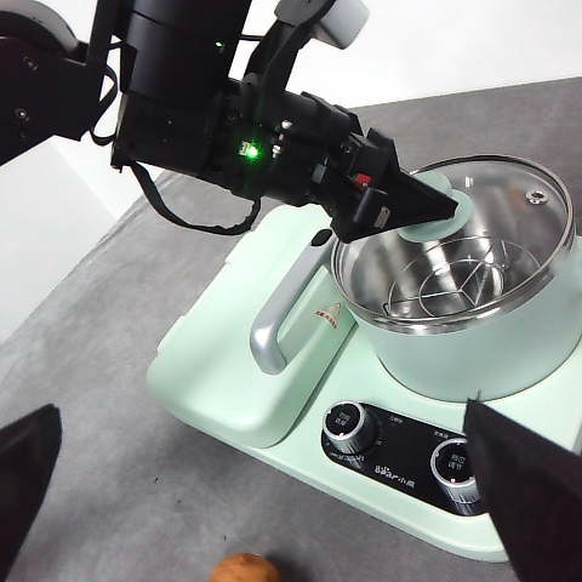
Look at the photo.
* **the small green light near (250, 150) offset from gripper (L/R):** Left: 0.007 metres
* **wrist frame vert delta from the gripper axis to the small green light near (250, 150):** Up: 0.034 metres
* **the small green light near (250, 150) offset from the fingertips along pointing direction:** 0.205 metres
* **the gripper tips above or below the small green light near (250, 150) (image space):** Below
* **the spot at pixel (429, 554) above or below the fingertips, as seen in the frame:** Below
